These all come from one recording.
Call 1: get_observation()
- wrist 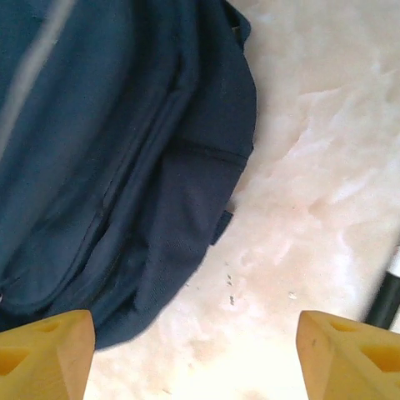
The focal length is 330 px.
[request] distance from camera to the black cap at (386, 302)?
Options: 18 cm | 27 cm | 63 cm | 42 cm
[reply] 18 cm
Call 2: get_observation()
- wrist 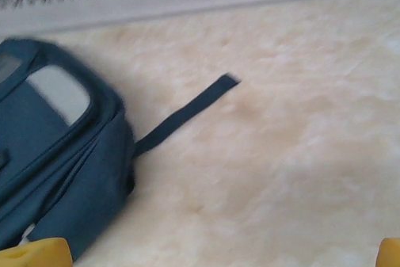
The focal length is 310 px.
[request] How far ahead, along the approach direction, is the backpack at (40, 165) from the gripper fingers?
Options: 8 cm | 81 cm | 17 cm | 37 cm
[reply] 17 cm
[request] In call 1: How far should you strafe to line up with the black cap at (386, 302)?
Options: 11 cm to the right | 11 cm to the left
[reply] 11 cm to the right
